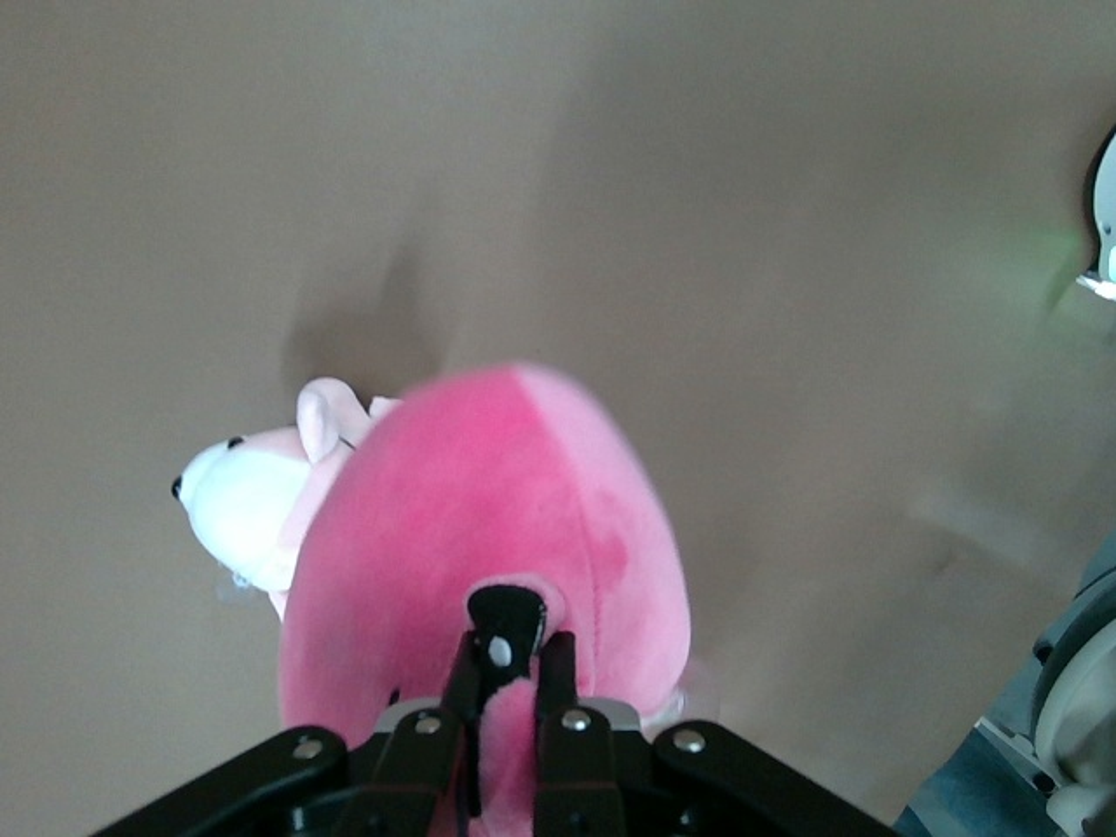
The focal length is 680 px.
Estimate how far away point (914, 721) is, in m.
0.75
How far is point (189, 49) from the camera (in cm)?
44.9
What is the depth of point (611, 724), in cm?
12.3
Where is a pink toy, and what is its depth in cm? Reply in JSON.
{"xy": [497, 478], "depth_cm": 18.3}
